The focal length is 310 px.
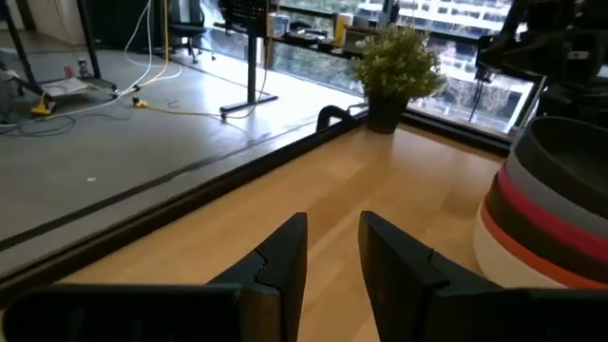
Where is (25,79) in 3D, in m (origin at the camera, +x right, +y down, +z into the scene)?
(-2.340, -0.791, 2.532)

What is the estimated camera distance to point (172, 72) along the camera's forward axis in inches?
145.84

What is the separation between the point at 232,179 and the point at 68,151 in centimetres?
209.9

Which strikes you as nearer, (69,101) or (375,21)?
(375,21)

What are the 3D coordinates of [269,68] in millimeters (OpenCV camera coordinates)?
(-499, -1409, 4102)

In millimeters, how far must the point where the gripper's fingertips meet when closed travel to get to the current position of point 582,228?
237

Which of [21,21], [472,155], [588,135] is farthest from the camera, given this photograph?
[21,21]

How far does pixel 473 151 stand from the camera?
0.663 meters

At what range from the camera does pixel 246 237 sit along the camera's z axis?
362mm

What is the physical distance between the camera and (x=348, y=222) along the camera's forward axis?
409mm

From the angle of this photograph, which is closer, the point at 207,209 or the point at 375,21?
the point at 207,209

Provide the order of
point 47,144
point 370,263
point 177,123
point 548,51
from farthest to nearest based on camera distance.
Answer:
point 177,123
point 47,144
point 548,51
point 370,263

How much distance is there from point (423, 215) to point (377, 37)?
372 mm

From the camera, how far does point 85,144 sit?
81.55 inches

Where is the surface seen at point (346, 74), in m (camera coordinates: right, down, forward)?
(0.470, -1.186, 3.651)

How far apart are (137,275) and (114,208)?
59.92 inches

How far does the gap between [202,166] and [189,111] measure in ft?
3.329

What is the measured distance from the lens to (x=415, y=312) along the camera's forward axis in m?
0.064

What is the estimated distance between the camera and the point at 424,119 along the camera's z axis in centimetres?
76.2

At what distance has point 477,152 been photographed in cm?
66.0

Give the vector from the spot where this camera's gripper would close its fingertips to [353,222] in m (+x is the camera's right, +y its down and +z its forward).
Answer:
(0.053, 0.045, 0.301)

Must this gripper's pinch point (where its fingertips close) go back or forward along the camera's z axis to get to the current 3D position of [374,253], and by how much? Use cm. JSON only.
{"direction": "back", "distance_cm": 2.1}

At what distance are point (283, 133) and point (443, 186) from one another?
7.275ft

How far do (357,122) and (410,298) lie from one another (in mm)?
655

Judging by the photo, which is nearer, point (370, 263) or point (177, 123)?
point (370, 263)

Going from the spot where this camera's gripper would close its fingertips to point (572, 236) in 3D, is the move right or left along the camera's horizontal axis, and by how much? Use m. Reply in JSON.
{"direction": "right", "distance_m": 0.198}

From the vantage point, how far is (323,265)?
341mm
